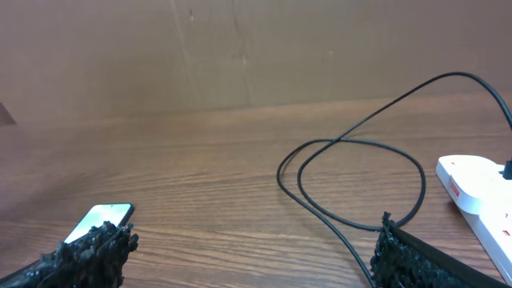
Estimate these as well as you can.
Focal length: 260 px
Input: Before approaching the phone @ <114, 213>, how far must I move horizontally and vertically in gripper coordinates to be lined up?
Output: 213 mm to the left, then 190 mm down
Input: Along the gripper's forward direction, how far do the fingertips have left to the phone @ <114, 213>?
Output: roughly 240 mm
